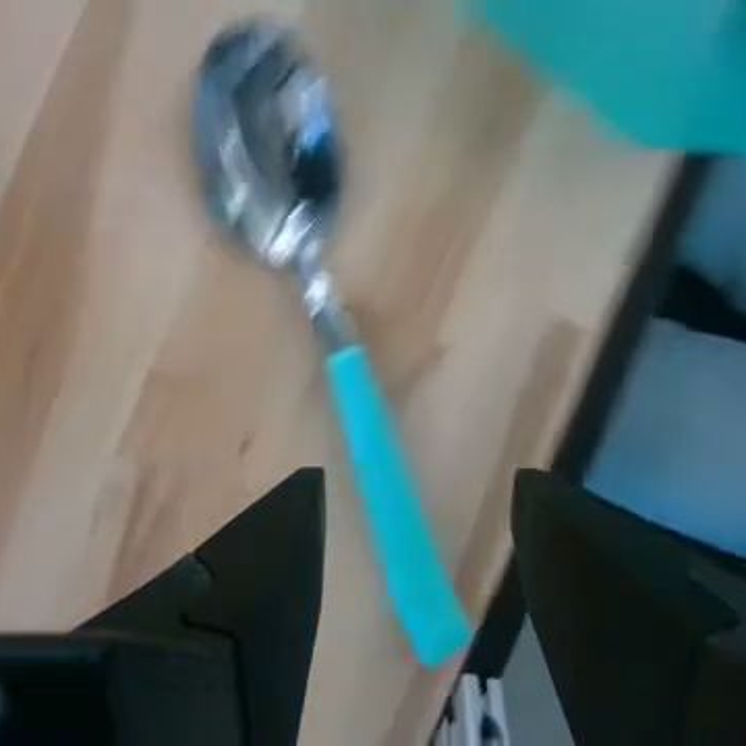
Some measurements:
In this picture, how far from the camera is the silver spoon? approx. 17.2 centimetres
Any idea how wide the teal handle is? approx. 1.8 centimetres
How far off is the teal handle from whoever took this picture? approx. 21.9 centimetres
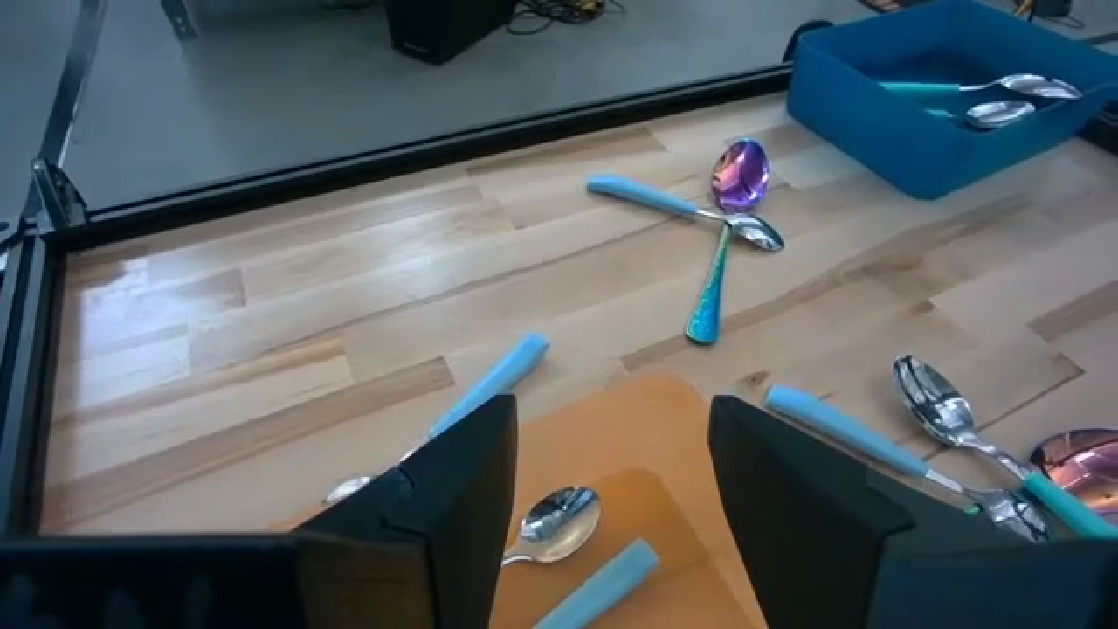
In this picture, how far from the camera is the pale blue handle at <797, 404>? approx. 31.7 centimetres
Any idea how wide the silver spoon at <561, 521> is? approx. 2.7 centimetres
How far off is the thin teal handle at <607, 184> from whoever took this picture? approx. 44.4 centimetres
